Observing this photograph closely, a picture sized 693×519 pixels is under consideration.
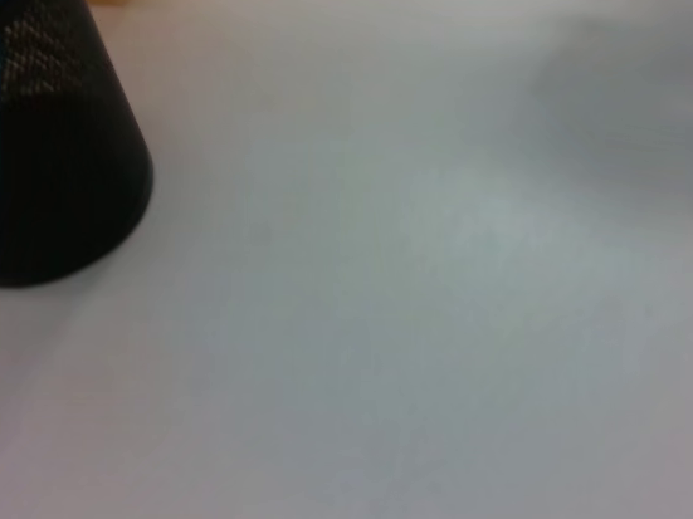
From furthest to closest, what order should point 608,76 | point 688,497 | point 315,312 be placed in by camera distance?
point 608,76 → point 315,312 → point 688,497

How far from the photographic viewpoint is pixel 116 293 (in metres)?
0.252

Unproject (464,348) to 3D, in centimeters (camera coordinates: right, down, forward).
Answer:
(3.6, 2.8, 23.6)

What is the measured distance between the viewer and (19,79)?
0.645ft

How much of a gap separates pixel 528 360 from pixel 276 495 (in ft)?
0.279

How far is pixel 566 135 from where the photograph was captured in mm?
276

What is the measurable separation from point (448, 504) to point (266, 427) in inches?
2.23

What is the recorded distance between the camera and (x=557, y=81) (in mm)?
290

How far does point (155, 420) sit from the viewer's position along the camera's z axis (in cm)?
22.9

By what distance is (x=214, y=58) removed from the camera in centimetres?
30.3

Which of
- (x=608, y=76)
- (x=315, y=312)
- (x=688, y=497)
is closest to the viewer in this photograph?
(x=688, y=497)

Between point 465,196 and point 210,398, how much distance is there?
10.9cm

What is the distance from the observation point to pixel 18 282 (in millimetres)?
251

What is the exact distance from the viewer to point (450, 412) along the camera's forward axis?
0.741 feet

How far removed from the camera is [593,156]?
0.889 feet

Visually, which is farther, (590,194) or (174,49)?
(174,49)

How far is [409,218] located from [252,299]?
0.060m

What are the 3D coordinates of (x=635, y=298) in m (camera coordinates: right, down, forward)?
(0.091, 0.012, 0.242)

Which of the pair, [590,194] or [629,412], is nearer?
[629,412]

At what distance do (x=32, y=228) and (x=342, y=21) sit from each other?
148mm

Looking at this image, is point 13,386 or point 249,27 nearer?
point 13,386

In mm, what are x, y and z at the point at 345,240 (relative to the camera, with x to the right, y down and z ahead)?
(0, -6, 258)

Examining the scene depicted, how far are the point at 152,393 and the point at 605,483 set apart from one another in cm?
13.4
